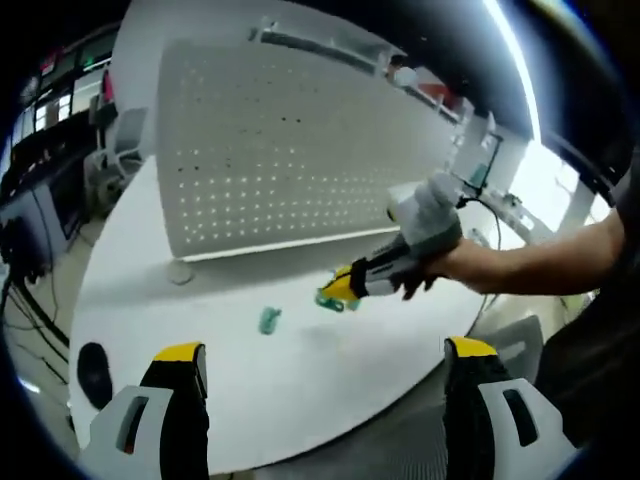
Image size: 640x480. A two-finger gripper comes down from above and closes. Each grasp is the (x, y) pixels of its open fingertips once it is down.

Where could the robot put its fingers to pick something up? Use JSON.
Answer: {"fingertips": [[250, 310], [290, 323]]}

